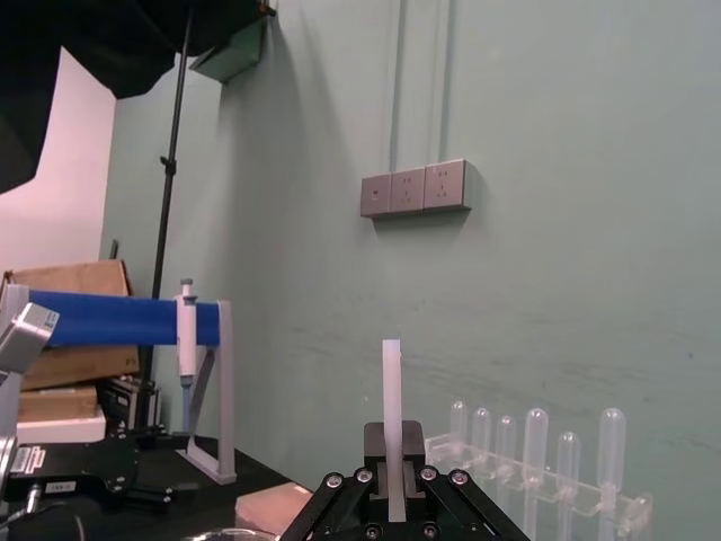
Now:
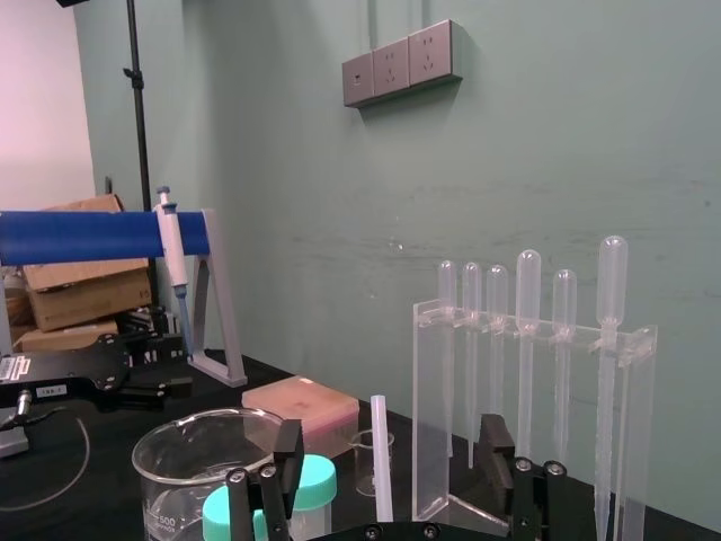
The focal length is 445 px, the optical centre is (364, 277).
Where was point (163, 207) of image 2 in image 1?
[184, 299]
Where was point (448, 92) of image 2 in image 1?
[458, 219]
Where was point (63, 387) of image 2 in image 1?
[72, 483]
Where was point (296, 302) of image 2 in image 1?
[288, 393]
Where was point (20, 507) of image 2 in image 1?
out of view
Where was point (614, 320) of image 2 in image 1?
[613, 486]
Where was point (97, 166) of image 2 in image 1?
[106, 229]
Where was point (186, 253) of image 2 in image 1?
[197, 343]
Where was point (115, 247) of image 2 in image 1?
[132, 332]
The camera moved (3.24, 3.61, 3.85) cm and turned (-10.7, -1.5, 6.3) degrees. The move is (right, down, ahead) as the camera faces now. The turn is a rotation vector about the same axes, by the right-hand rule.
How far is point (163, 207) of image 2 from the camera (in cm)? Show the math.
Match in image 1: (184, 299)
Lens distortion: small
Corrected for the turn = (184, 299) rotated by (10.7, 1.5, -6.3) degrees = (196, 235)
Shift in x = 196 - 163 = 33 px
Pixels from centre = 196 - 364 = -168 px
Depth = (focal length * move right - pixels from centre * move ahead) / shift = (445 * 3.24 - (-168) * 3.85) / 33 = (1441.8 - (-646.8)) / 33 = 2088.6 / 33 = 63.3 cm
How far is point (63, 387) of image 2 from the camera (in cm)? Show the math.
Match in image 1: (72, 483)
Lens distortion: small
Corrected for the turn = (72, 483) rotated by (10.7, 1.5, -6.3) degrees = (126, 414)
Shift in x = 126 - 63 = 63 px
Pixels from centre = 126 - 364 = -238 px
Depth = (focal length * move right - pixels from centre * move ahead) / shift = (445 * 3.24 - (-238) * 3.85) / 63 = (1441.8 - (-916.3)) / 63 = 2358.1 / 63 = 37.4 cm
